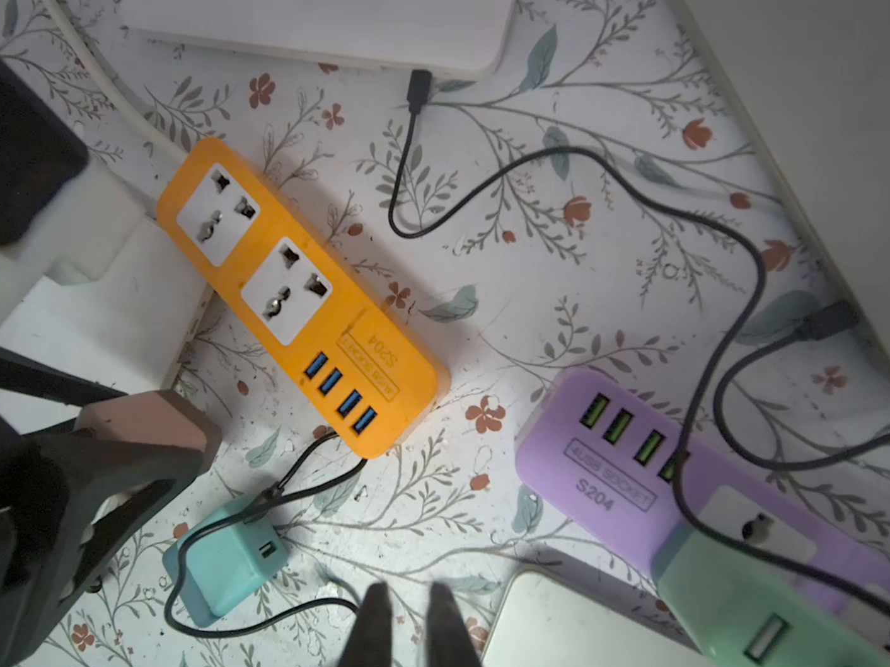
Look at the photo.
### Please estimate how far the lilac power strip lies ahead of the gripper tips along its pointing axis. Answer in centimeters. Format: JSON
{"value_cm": 7}

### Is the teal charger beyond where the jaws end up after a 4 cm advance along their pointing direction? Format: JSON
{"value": true}

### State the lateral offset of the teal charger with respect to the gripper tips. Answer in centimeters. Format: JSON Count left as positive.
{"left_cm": 8}

